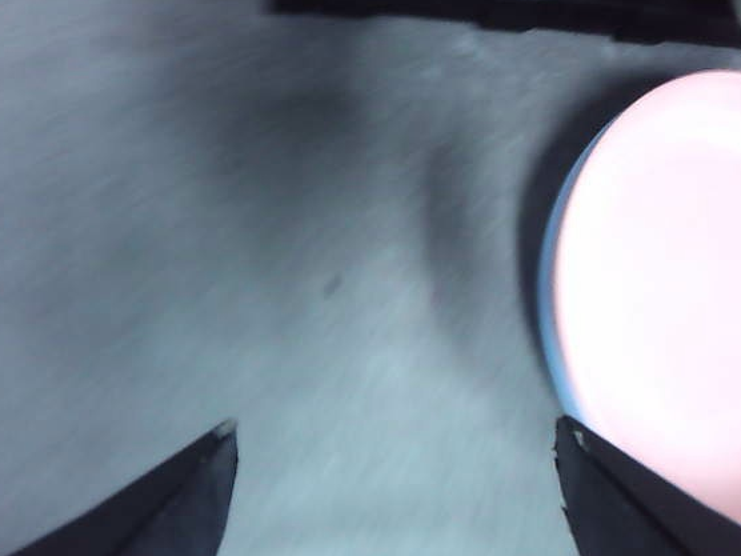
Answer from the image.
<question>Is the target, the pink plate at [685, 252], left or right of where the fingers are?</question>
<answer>right</answer>
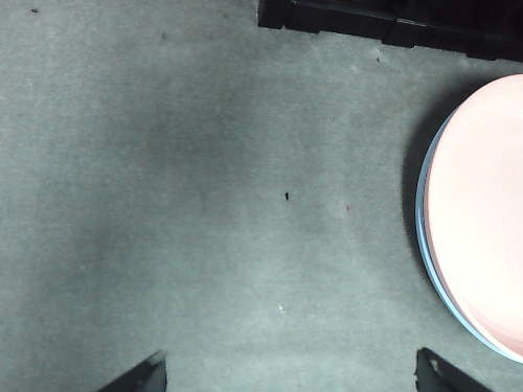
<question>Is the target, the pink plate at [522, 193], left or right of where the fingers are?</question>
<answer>right</answer>
